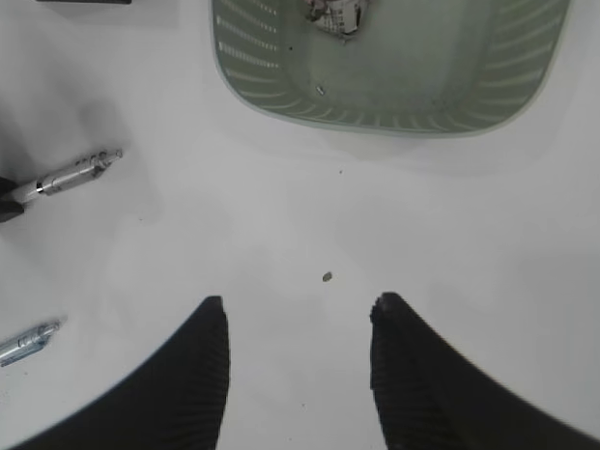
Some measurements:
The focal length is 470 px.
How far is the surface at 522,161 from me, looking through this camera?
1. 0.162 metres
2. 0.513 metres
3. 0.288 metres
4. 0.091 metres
3. 0.288 metres

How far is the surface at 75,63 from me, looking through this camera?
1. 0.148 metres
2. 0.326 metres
2. 0.326 metres

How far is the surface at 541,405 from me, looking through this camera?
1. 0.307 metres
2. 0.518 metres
1. 0.307 metres

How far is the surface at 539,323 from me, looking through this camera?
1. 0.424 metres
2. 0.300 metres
2. 0.300 metres

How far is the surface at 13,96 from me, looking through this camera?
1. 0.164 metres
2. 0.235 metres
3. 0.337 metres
3. 0.337 metres

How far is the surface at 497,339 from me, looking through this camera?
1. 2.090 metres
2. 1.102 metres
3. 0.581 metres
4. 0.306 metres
4. 0.306 metres

